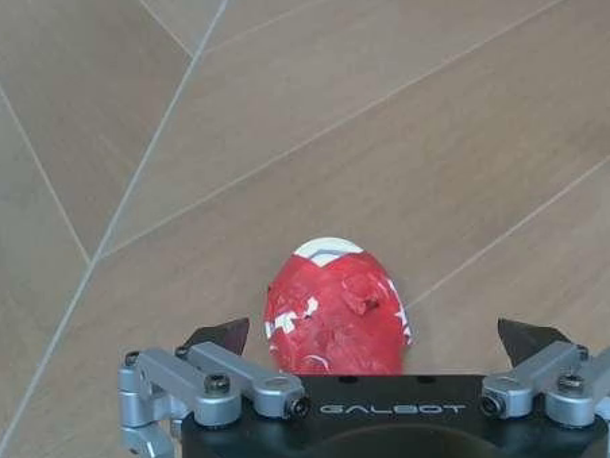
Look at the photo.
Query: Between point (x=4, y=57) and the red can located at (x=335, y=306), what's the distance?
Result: ~0.400 metres
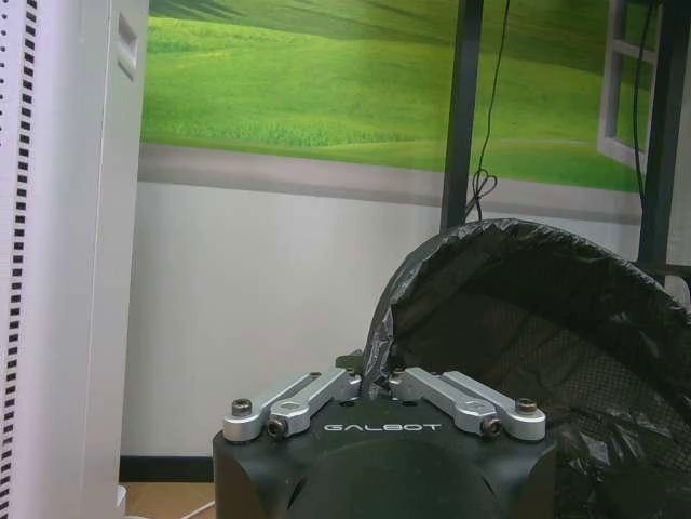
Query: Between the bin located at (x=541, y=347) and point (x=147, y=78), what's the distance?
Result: ~0.999 metres
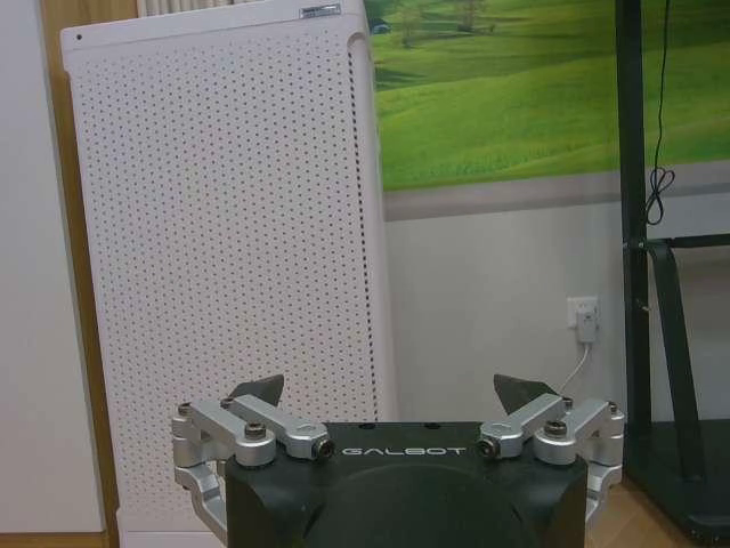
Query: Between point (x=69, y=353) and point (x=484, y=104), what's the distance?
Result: ~1.179 metres
